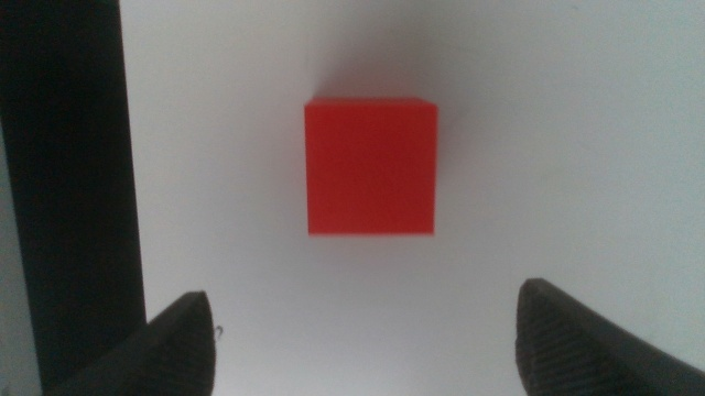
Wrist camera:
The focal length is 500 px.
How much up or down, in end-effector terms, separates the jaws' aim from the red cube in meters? up 0.019m
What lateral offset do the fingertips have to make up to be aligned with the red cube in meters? right 0.003m
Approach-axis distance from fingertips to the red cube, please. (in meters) 0.067m
